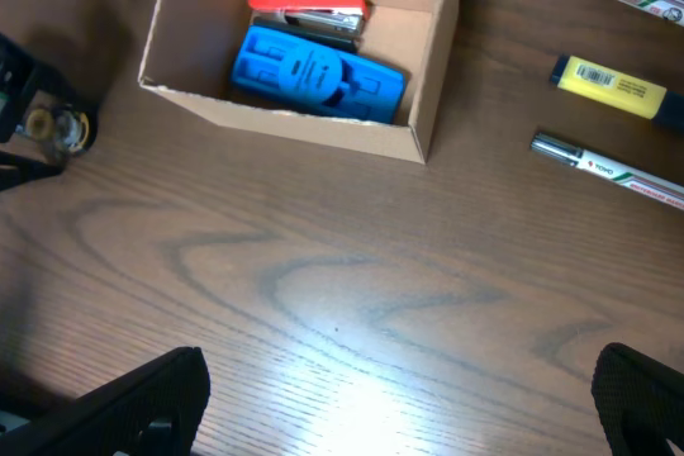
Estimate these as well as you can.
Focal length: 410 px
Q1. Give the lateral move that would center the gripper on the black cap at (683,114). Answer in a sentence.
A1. The horizontal offset in the image from the tool tip to the black cap at (683,114) is 21.0 centimetres to the right.

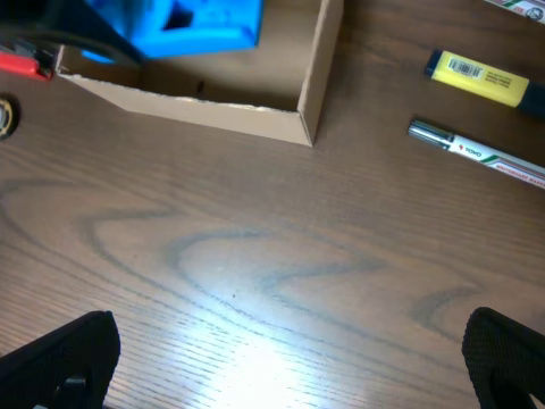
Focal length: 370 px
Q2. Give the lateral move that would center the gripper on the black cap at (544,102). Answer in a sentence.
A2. The horizontal offset in the image from the tool tip to the black cap at (544,102) is 21.1 centimetres to the right.

